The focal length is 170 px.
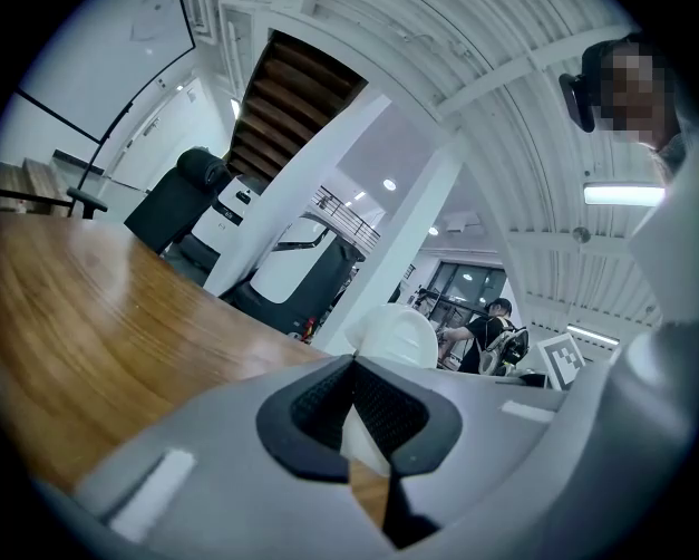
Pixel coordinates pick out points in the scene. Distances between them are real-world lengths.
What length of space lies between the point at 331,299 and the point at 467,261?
6963 millimetres

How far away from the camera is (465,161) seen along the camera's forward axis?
4.031 ft

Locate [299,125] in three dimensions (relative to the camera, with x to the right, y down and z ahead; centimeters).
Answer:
(-63.2, -191.8, 159.1)

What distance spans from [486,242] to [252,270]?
7.09 metres

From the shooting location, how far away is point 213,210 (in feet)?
4.27

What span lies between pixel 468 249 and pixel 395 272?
7.00 metres

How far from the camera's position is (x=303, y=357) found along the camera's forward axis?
45.1 cm

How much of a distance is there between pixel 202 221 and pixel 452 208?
258.90 inches

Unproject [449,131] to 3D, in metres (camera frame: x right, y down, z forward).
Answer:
(0.964, -1.433, 1.137)

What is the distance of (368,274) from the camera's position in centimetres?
108.9

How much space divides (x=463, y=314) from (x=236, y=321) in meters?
6.90

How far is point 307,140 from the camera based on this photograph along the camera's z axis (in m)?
1.67

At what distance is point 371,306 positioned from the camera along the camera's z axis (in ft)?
3.47

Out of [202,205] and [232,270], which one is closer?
[202,205]

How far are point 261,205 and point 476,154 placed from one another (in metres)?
2.11

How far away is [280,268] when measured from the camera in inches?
50.15

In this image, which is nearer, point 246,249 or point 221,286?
point 221,286

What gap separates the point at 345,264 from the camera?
1442 mm

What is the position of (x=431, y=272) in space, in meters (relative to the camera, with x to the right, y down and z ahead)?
(3.959, -0.338, 7.570)

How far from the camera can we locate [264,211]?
977mm

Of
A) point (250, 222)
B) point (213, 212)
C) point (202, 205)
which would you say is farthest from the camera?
point (213, 212)

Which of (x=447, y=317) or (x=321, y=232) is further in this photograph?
(x=447, y=317)

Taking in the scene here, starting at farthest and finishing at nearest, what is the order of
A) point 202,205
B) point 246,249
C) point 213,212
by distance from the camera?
point 213,212
point 246,249
point 202,205
